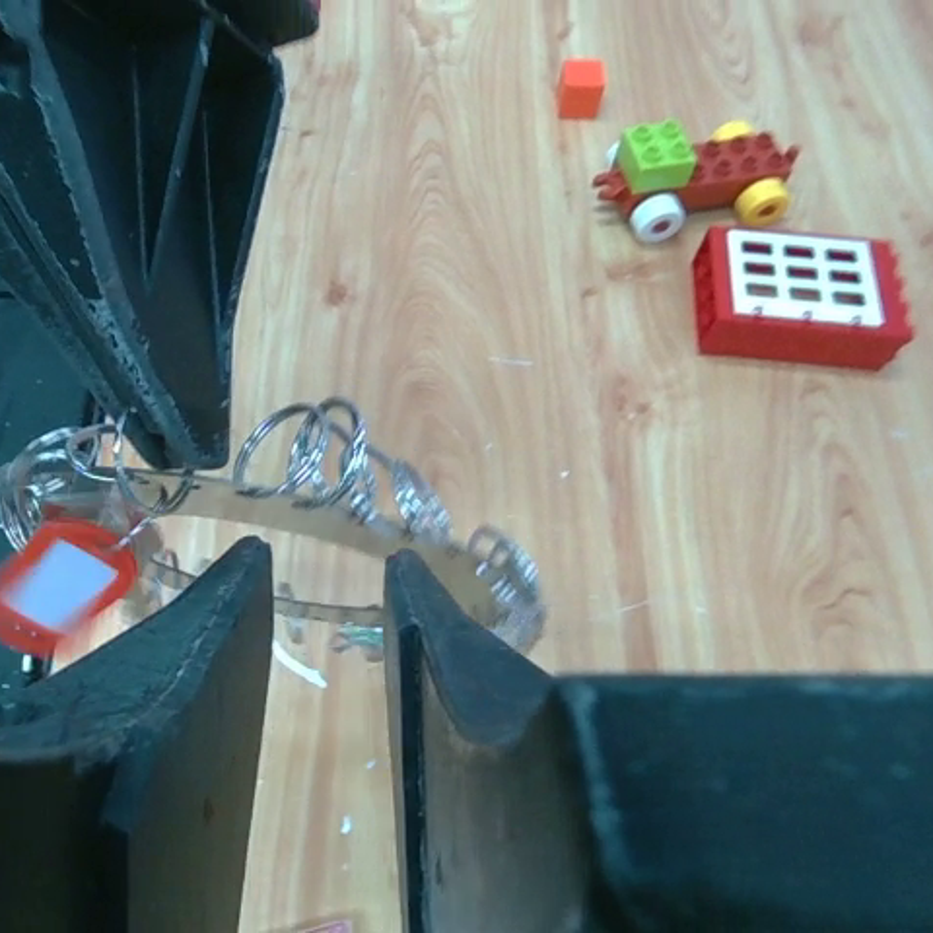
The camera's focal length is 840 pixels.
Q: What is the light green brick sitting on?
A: The green brick is on a dark red toy base with wheels.
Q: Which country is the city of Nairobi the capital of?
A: Nairobi is the capital of Kenya.
Q: How far in the gripper's pointing direction does the brick toy car located at <694, 166> lie beyond the fingertips in mm? Format: JSON
A: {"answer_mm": 335}
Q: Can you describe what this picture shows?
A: Black gripper fingers are near a clear ring strung with metal key rings and a red tag, above a wooden surface with a few colourful toy bricks on it.
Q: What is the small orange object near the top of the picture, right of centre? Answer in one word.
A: Block
